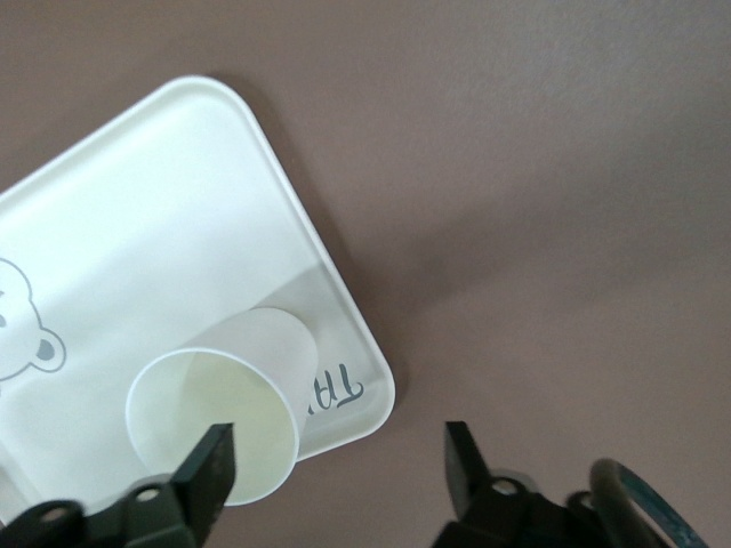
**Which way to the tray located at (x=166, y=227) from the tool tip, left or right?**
The tray is positioned to the gripper's left.

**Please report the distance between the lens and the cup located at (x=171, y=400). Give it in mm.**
Measured from the camera, the cup is 217 millimeters away.

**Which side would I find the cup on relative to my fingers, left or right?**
Relative to the end effector, the cup falls on the left.

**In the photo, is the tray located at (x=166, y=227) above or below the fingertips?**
The tray located at (x=166, y=227) appears above the fingertips in the photo.

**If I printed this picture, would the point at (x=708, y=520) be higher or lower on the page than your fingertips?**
In the picture, the point at (x=708, y=520) appears lower than the fingertips.

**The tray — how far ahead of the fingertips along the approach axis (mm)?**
The tray lies ahead of the gripper tips, along the gripper axis, by 100 millimeters.

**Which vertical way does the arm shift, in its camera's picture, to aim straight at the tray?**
In the camera picture, the jaws need to travel toward the tray by going up.

